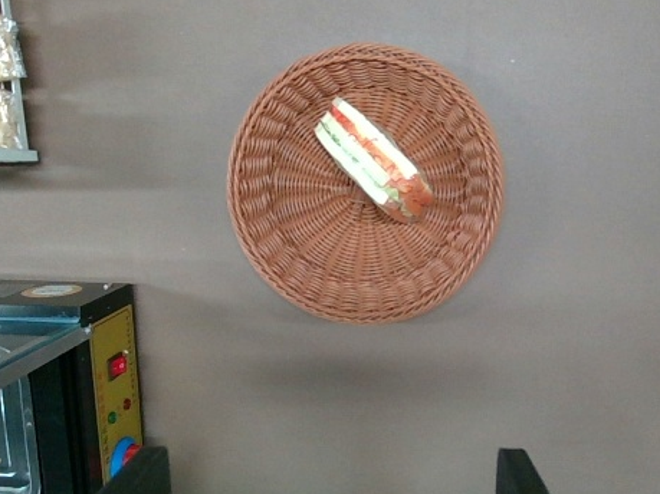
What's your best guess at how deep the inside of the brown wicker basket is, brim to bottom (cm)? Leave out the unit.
4
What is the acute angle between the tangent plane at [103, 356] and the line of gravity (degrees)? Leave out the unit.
0
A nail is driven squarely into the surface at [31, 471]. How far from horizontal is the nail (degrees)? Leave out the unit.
68
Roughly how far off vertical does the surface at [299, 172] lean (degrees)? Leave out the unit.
89
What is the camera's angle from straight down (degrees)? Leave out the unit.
11
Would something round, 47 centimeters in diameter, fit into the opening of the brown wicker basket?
No
